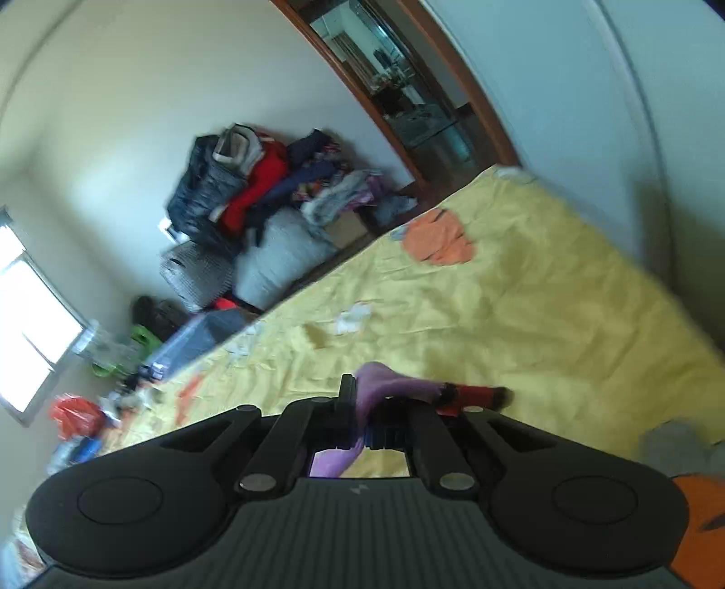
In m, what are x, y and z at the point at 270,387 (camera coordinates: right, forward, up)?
(-0.120, 0.439, -0.112)

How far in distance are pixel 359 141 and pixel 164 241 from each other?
5.696 feet

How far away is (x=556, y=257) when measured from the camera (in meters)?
0.278

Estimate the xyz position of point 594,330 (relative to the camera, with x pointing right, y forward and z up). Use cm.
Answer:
(17.6, 20.9, -2.0)

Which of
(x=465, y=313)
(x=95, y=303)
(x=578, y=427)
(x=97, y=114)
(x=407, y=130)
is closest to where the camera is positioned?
(x=578, y=427)

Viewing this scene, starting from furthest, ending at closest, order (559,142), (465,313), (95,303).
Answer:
(95,303) > (559,142) > (465,313)

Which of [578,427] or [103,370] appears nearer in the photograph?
[578,427]

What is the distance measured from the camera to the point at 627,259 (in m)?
0.228

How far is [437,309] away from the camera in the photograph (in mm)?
328

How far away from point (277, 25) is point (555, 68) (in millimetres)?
1948

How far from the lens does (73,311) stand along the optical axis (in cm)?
211.9

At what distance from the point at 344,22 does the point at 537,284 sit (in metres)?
3.720

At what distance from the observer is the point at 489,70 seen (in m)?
0.797

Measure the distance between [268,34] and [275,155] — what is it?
36.64 inches

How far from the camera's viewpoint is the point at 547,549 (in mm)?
35

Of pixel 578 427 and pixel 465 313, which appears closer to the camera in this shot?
pixel 578 427

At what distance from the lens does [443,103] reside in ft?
10.284

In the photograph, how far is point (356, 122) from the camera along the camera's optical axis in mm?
1968

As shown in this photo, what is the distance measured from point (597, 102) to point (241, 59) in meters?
2.143

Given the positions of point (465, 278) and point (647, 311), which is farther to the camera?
point (465, 278)

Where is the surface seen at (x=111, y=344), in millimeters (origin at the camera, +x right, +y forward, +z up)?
(-1962, 2154, -320)

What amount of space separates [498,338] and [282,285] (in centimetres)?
177.8

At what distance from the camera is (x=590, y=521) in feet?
0.125
